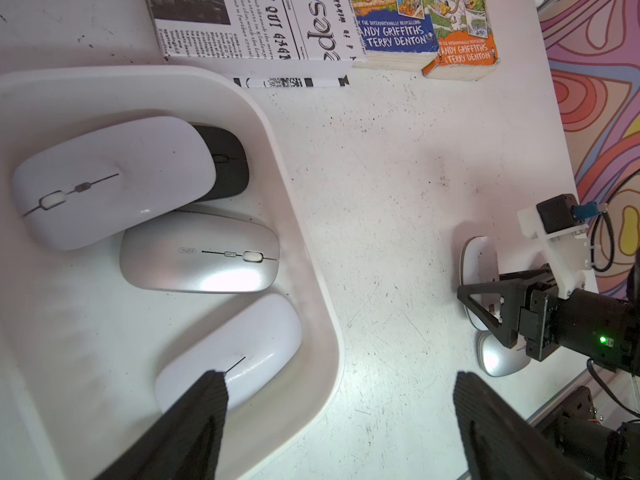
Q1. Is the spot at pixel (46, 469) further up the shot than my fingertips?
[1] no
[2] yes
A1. 1

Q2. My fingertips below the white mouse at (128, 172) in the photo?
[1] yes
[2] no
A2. 1

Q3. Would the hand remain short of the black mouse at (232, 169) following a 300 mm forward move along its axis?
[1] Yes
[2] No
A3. 2

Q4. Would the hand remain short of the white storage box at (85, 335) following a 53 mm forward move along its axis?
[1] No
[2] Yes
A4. 2

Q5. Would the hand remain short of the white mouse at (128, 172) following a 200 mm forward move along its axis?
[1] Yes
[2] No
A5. 2

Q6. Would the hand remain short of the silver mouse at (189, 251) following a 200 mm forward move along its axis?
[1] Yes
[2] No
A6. 2

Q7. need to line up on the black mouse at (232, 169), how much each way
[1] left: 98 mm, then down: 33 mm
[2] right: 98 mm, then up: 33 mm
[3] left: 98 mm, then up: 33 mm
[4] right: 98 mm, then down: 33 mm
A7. 3

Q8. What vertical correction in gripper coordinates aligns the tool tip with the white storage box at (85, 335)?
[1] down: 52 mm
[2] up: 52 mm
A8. 1

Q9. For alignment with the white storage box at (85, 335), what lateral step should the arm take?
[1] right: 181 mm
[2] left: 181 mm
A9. 2

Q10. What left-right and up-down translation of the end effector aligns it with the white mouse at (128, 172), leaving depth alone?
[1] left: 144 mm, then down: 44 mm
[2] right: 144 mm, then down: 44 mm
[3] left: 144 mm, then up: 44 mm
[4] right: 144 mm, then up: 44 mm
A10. 3

